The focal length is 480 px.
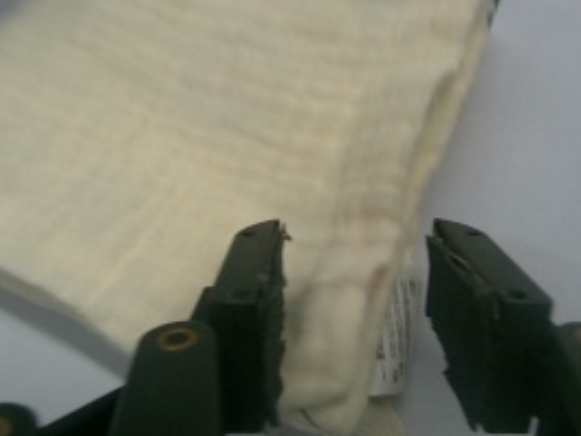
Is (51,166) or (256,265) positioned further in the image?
(51,166)

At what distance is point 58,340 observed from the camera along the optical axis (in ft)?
0.44

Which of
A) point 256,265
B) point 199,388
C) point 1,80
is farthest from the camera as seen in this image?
point 1,80

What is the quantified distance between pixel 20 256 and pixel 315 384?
88mm

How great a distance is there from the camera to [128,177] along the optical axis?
6.06 inches

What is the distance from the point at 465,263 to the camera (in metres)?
0.08

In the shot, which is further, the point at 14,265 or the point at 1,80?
the point at 1,80

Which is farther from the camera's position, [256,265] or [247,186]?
[247,186]

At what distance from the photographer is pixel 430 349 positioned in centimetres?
10.9

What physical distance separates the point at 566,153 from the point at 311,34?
91 mm

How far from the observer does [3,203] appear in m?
0.14

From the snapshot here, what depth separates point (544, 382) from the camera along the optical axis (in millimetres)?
65

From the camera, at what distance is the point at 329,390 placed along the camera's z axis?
0.283ft

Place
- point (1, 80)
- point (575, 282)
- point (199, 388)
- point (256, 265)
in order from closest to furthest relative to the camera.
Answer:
1. point (199, 388)
2. point (256, 265)
3. point (575, 282)
4. point (1, 80)

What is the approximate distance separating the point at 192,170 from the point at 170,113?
27 millimetres

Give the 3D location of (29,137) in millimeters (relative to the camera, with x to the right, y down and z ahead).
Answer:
(-87, -27, 164)

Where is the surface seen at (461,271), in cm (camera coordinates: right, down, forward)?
(2.9, 0.9, 8.0)

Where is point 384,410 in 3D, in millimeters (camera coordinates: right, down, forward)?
(20, 42, 102)

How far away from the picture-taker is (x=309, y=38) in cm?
16.5

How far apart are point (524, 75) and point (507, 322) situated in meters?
0.12

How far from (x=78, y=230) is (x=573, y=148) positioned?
5.80 inches

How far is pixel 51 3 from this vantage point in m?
0.19
